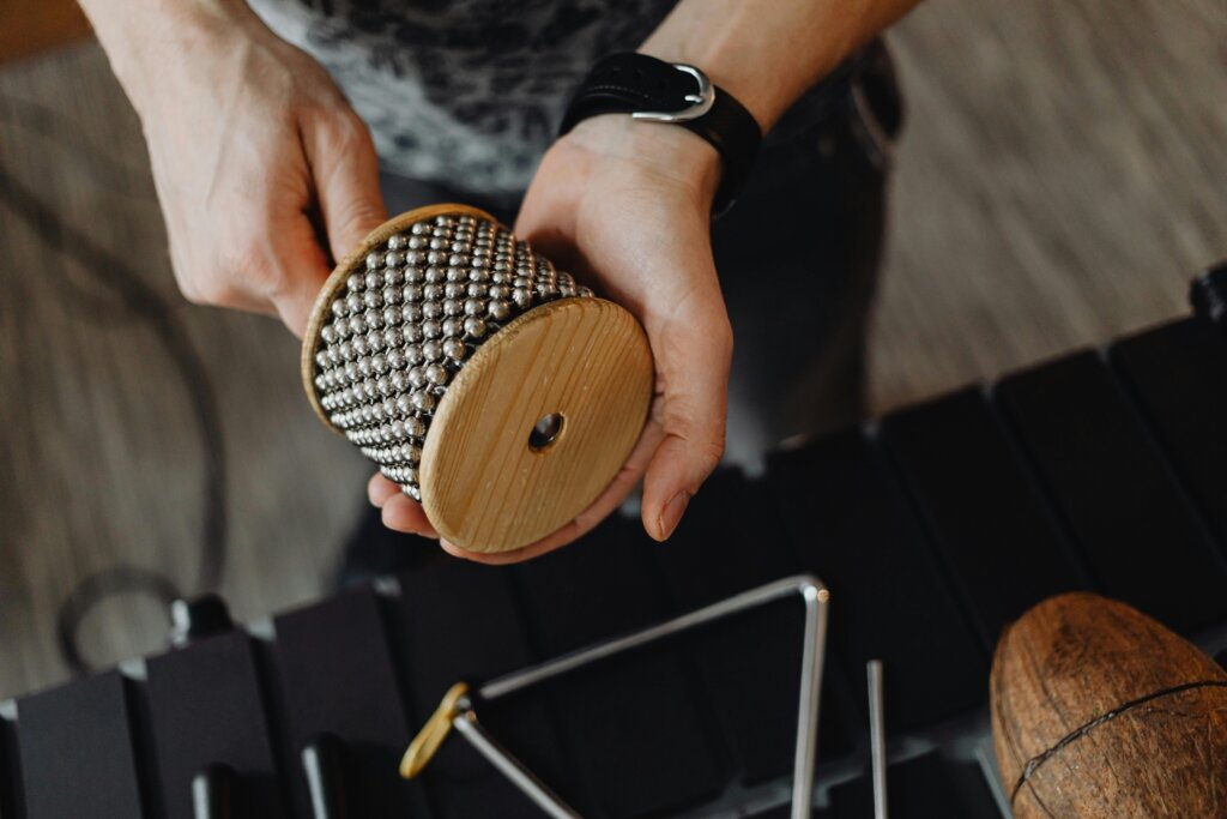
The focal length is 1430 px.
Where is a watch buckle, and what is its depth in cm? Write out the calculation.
Pixel: (693, 98)
Opposite edges: (634, 118), (711, 83)
Size in pixels = √((711 − 634)² + (118 − 83)²) = 85 px
Physical size ≈ 2.7 cm
Distance from the camera = focal length × physical size / size in pixels = 1430 × 2.7 / 85 = 45.4 cm
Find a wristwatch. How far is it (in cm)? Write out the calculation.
Pixel: (671, 107)
Opposite edges: (591, 72), (757, 151)
Size in pixels = √((757 − 591)² + (151 − 72)²) = 184 px
Physical size ≈ 6.0 cm
Distance from the camera = focal length × physical size / size in pixels = 1430 × 6.0 / 184 = 46.6 cm
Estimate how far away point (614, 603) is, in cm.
48.7
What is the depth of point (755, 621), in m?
0.482
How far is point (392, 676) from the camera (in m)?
0.474
